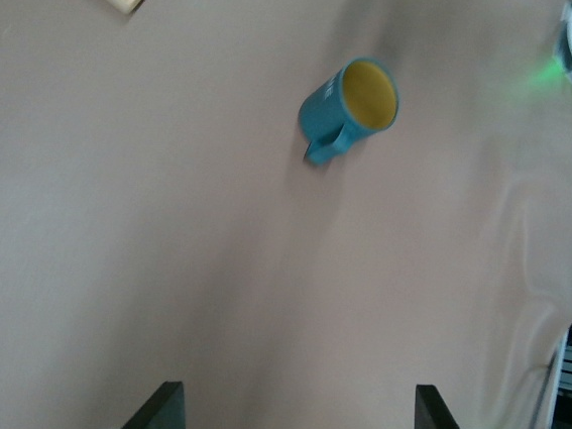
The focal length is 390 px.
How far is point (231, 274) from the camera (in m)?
0.42
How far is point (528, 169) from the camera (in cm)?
74.3
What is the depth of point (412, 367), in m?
0.55
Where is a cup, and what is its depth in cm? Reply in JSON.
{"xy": [346, 109], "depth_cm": 40.3}
